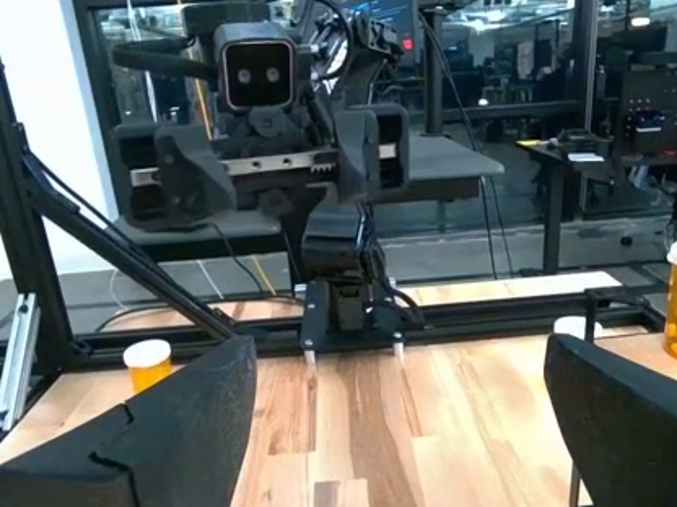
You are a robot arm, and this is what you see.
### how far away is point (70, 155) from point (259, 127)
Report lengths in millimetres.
3444 millimetres or so.

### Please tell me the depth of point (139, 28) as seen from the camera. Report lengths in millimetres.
It's about 3283 millimetres away.

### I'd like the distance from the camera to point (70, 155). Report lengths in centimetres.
I'd say 330.5 centimetres.

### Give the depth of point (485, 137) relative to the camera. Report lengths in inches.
I'd say 133.3 inches.

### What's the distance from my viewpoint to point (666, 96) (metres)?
It's roughly 1.962 metres from the lens.

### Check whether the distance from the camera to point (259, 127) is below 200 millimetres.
No

